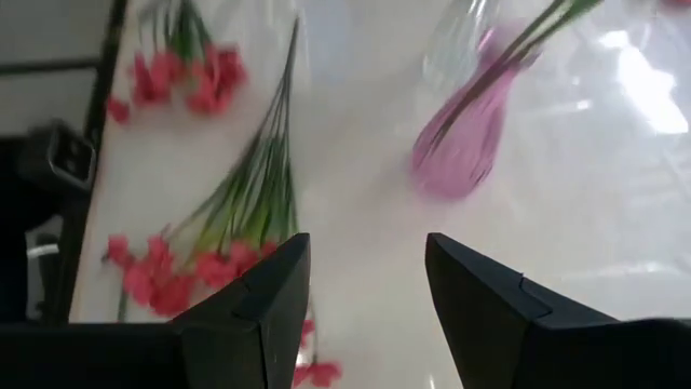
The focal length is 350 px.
State whether the pink vase @ (451, 168) lies to the right or left of the blossom @ (171, 295) as seen in the image.
(A) left (B) right
(B)
In image coordinates, must the pink vase @ (451, 168) move up or down to reach the blossom @ (171, 295)?
(A) down (B) up
(A)
Would a 47 centimetres advance along the gripper axis leave the fingertips short of the level of the pink vase @ (451, 168)?
(A) No (B) Yes
(A)
